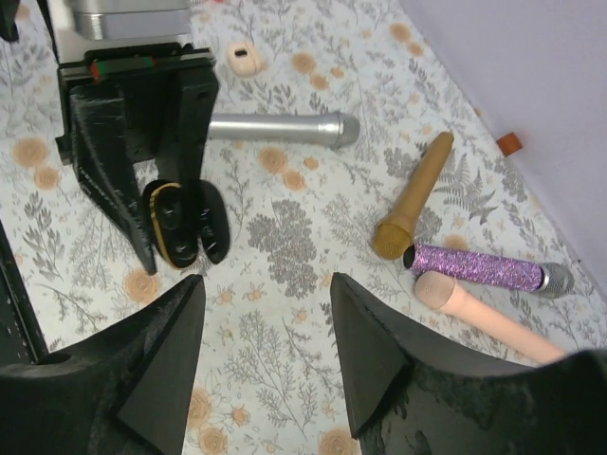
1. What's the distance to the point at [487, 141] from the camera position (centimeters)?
69.0 cm.
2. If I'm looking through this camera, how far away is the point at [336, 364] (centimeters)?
49.3 cm.
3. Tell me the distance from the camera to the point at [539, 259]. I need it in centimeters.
63.6 cm.
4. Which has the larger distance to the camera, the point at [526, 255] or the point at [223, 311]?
The point at [526, 255].
